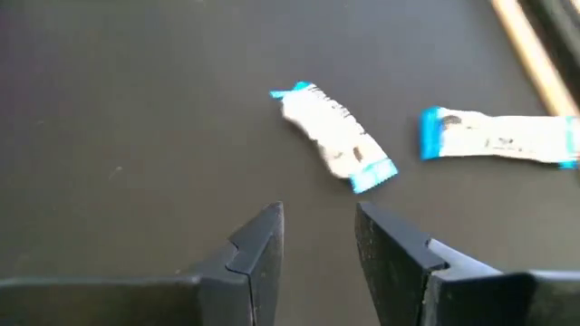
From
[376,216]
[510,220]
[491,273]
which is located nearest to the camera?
[491,273]

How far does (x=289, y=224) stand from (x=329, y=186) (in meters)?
0.036

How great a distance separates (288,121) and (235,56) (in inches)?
2.78

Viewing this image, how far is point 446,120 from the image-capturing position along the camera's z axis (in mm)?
185

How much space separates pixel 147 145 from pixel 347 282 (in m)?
0.165

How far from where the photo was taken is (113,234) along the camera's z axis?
193 millimetres

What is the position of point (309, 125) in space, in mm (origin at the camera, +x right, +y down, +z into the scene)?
(9, -25, 193)

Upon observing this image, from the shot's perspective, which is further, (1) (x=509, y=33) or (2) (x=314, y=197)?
(1) (x=509, y=33)

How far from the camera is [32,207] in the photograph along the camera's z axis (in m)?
0.202

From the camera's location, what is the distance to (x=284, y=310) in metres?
0.172

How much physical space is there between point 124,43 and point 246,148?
0.141 metres

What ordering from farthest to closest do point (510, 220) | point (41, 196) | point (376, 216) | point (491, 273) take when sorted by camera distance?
1. point (41, 196)
2. point (510, 220)
3. point (376, 216)
4. point (491, 273)

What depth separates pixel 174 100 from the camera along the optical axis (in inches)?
8.62

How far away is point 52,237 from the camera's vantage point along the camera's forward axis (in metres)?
0.195

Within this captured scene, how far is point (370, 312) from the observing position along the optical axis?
16.9 cm

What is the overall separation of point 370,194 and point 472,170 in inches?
2.69

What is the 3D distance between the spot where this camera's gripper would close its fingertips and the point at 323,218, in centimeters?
8.0

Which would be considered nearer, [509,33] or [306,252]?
[306,252]

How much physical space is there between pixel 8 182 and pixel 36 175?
0.068ft

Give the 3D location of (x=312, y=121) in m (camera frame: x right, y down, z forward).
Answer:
(0.011, -0.027, 0.193)

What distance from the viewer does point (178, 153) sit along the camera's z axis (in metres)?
0.207

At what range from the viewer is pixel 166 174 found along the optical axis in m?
0.203

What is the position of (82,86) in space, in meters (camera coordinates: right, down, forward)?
(-0.168, -0.061, 0.229)

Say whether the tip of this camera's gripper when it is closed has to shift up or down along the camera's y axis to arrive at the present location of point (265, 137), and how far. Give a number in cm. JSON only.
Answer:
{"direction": "up", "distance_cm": 3.7}

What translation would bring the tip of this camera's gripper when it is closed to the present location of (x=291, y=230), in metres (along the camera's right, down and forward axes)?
(-0.014, 0.024, 0.077)

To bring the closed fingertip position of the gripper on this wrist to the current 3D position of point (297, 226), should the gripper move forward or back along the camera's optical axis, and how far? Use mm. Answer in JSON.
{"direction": "forward", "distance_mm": 77}

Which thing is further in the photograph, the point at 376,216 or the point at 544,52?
the point at 544,52
